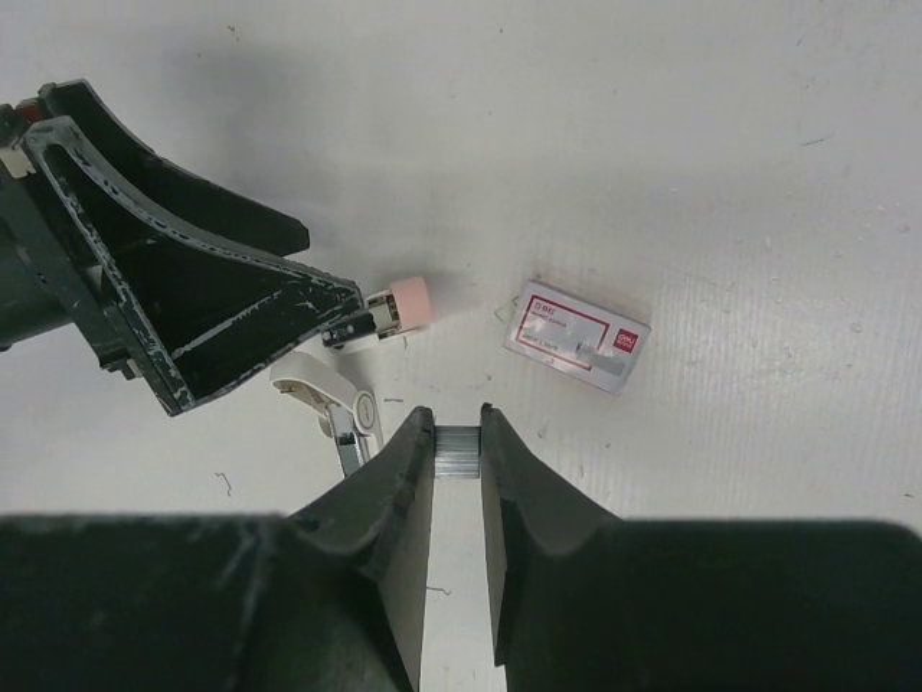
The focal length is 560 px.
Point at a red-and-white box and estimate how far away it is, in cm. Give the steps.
Location: (587, 342)
Edge pixels: (515, 313), (635, 361)
Apparent size = sqrt((635 - 515)**2 + (361 - 313)**2) = 129 px
Physical size ~ 6.6 cm
Distance = focal length * physical size / apparent size = 560 * 6.6 / 129 = 28.7 cm
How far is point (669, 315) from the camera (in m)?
0.289
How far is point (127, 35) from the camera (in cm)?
36.1
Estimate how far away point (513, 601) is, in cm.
6.1
